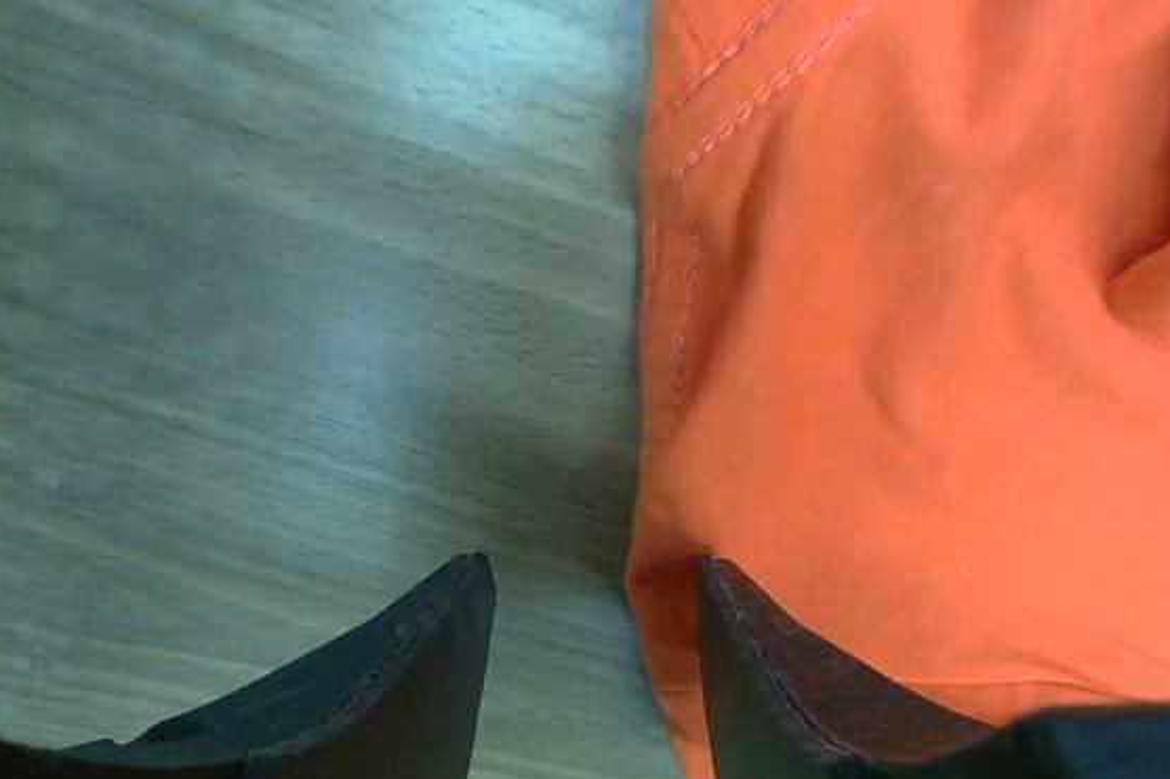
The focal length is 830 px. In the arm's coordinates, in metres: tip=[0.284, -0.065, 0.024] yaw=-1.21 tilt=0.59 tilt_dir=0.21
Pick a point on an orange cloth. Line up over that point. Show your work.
Orange cloth: at (966, 209)
Where the gripper would land: (588, 549)
Gap right in the image ≈ 0.065 m
Gap up in the image ≈ 0.062 m
Image right, in the arm's axes = (cos(yaw), sin(yaw)) = (cos(-1.21), sin(-1.21)) = (0.353, -0.936)
Image up, in the arm's axes = (-sin(yaw), cos(yaw)) = (0.936, 0.353)
Move = gap right × image right + gap up × image up = 0.065 × (0.353, -0.936) + 0.062 × (0.936, 0.353) = (0.081, -0.039) m
Target = tip + move = (0.284, -0.065) + (0.081, -0.039) = (0.365, -0.104) m
Length of the move = √(0.081² + (-0.039)²) = 0.090 m
Lined up before moving (within 0.02 m)? 0.090 ≥ 0.02, so no
